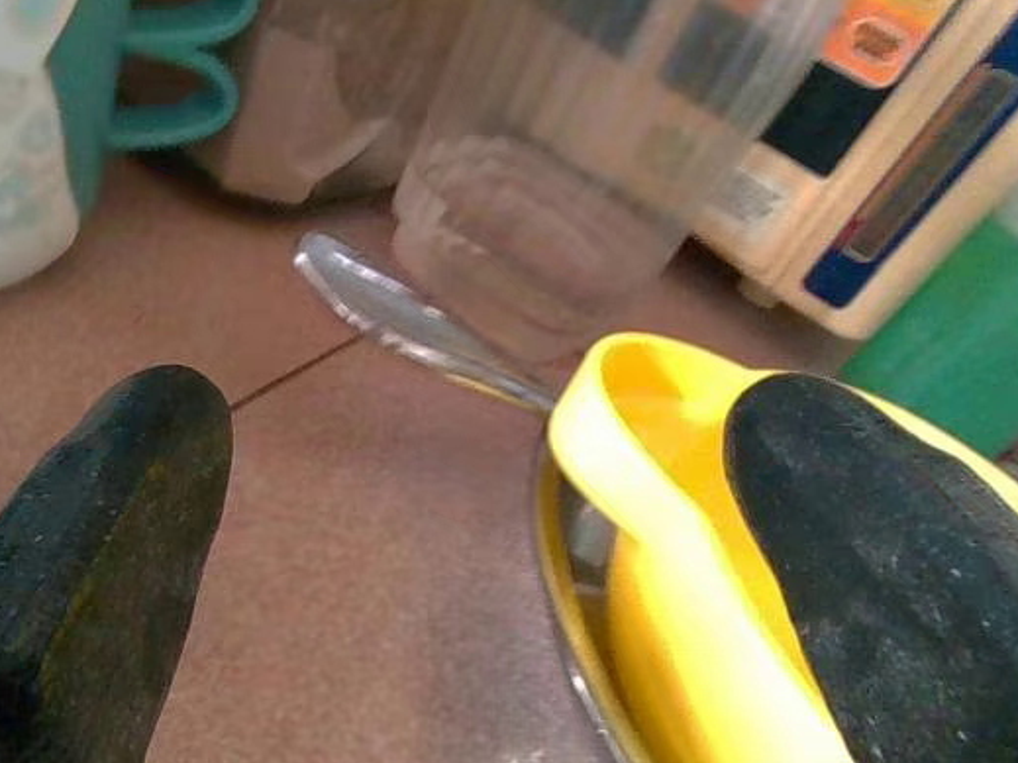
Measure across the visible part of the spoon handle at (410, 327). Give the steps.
Actual size ≈ 8.4 cm
Edges: (299, 249), (524, 407)
Size in pixels = √((524 − 299)² + (407 − 249)²) = 275 px
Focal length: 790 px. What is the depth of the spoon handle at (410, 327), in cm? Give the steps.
Depth = focal length × actual size ÷ size in pixels = 790 × 8.4 ÷ 275 = 24.1 cm
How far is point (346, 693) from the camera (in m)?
0.14
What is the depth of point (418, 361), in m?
0.23
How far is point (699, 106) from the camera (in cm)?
21.4
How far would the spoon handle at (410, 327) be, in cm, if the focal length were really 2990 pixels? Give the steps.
Depth = focal length × actual size ÷ size in pixels = 2990 × 8.4 ÷ 275 = 91.3 cm
